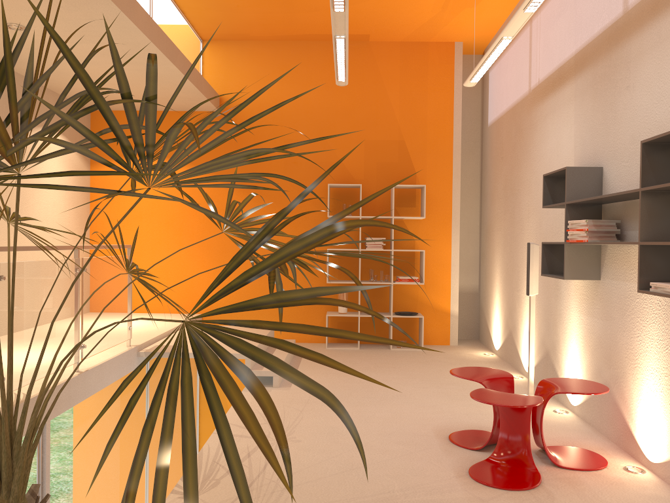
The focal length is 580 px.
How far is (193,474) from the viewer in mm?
1020

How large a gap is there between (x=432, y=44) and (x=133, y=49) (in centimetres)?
387

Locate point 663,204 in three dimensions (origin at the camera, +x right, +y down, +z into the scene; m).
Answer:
(1.71, -0.25, 3.01)

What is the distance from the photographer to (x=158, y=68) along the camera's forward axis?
18.4 ft

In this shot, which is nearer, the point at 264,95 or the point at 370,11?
the point at 370,11

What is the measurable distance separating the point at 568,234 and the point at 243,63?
498 cm

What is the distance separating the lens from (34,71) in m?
5.74

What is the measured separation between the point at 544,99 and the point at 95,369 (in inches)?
174

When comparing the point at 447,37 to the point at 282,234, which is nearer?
the point at 282,234

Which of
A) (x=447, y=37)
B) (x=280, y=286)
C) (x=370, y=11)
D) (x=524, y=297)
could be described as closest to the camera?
(x=280, y=286)

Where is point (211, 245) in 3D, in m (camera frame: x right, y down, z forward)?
(-1.58, -0.07, 7.45)

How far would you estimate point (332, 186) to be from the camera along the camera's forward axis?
23.5 feet

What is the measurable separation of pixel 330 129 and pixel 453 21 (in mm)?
1932

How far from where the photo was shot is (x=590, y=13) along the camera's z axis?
4284 mm

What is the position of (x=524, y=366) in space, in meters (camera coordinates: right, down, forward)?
(1.88, 1.14, 5.75)

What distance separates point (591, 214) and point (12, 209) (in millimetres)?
5270

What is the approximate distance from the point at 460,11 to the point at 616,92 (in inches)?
119

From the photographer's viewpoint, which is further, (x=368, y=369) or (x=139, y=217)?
(x=139, y=217)

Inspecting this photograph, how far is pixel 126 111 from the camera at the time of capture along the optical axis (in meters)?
1.50

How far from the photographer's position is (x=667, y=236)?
301 centimetres

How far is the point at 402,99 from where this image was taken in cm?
737

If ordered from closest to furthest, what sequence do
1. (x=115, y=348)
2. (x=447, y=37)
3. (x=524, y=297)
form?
(x=115, y=348) < (x=524, y=297) < (x=447, y=37)

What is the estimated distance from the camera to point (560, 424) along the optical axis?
4.21m
